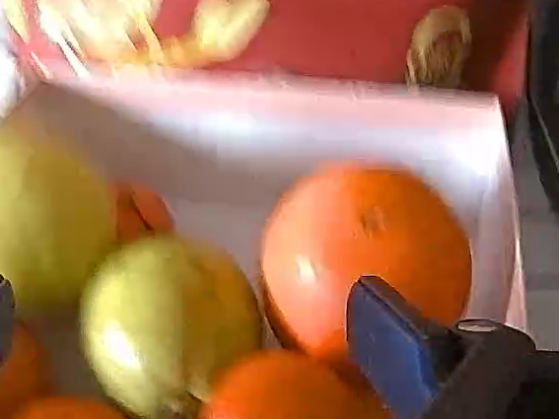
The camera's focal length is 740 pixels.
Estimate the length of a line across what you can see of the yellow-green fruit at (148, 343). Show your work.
Physical size ≈ 5.7 cm
Edge pixels: (107, 393), (224, 252)
Apparent size = √((224 - 107)² + (393 - 252)²) = 183 px
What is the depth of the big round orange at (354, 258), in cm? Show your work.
Physical size ≈ 6.2 cm
Edge pixels: (263, 292), (457, 220)
Apparent size = √((457 - 263)² + (292 - 220)²) = 207 px
Depth = focal length · physical size / apparent size = 740 · 6.2 / 207 = 22.2 cm
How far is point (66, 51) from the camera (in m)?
0.338
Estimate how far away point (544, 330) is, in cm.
24.5
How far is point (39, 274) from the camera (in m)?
0.226
